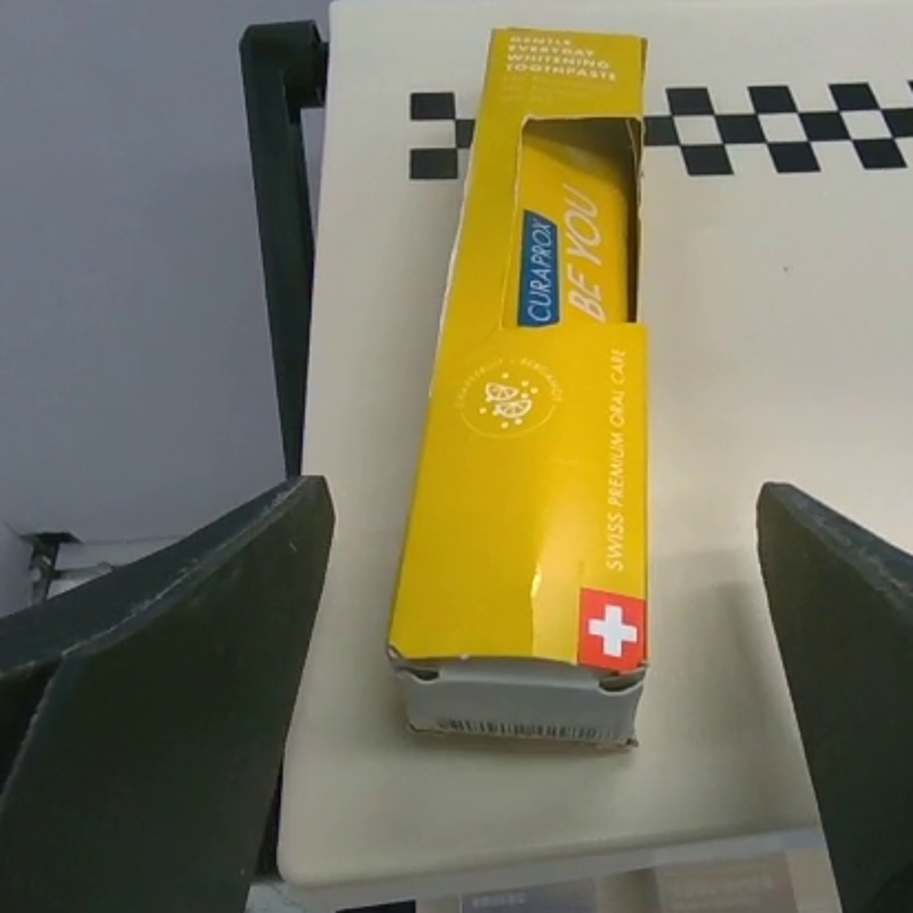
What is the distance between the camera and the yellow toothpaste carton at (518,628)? 11.3 cm
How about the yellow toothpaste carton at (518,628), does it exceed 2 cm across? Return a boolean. True
